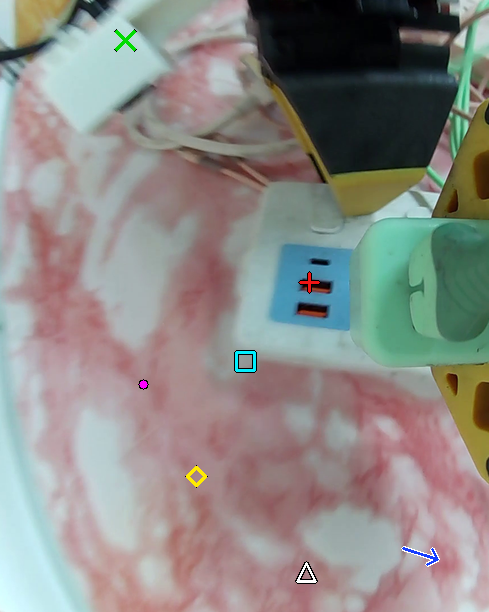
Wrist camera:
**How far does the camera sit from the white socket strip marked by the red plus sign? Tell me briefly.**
Around 0.150 metres.

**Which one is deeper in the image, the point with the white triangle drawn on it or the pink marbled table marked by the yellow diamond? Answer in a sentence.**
It's the pink marbled table marked by the yellow diamond.

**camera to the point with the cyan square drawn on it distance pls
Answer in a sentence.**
That's 0.181 metres.

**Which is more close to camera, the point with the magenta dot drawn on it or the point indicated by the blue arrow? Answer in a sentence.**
It looks like the point indicated by the blue arrow is nearer.

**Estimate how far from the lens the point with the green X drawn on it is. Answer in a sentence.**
The camera is 0.096 metres from the point with the green X drawn on it.

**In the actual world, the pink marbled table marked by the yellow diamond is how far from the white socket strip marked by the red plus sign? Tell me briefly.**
Somewhere around 0.107 metres.

